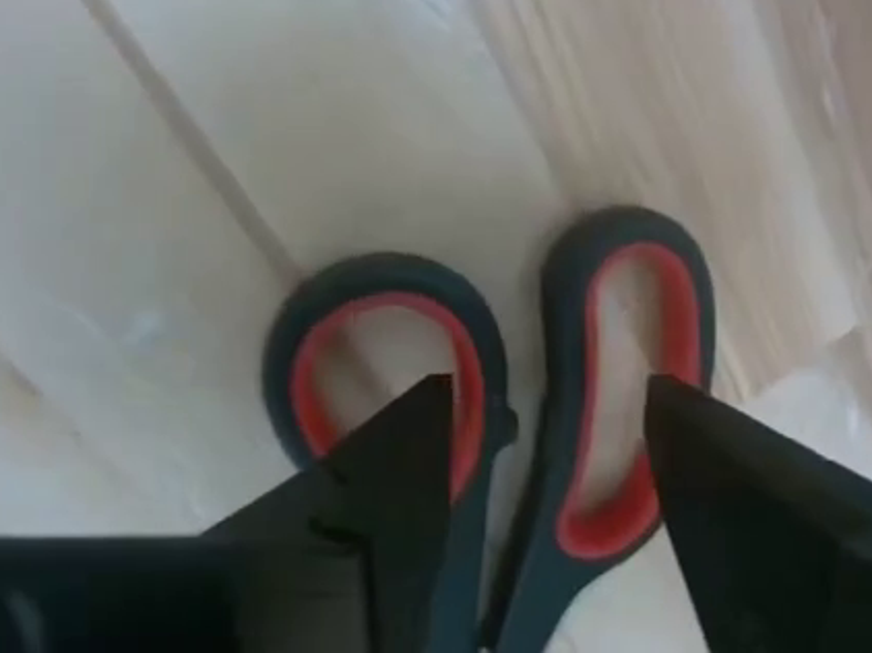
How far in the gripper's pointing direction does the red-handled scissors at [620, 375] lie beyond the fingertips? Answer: 0.6 in
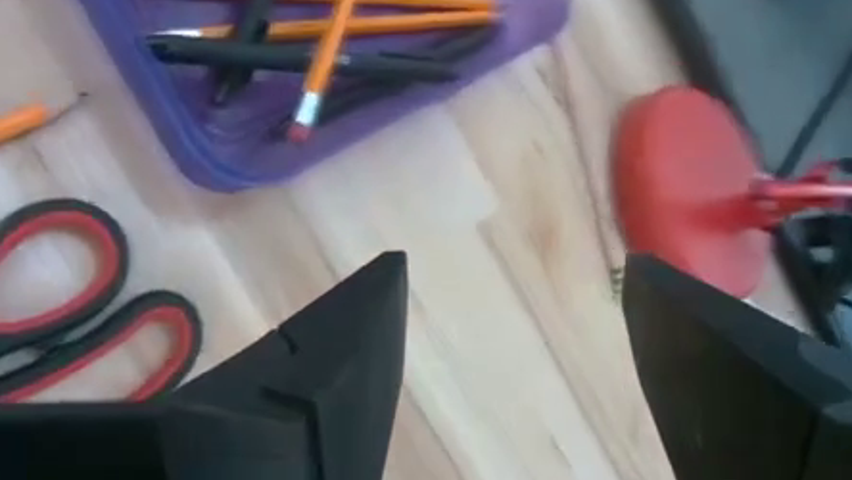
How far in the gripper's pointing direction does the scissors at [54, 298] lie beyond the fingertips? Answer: 2.8 in
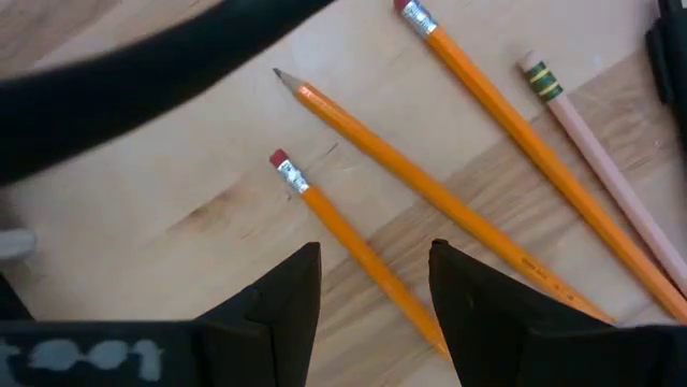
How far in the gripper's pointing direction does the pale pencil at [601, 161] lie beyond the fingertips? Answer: 1.6 in
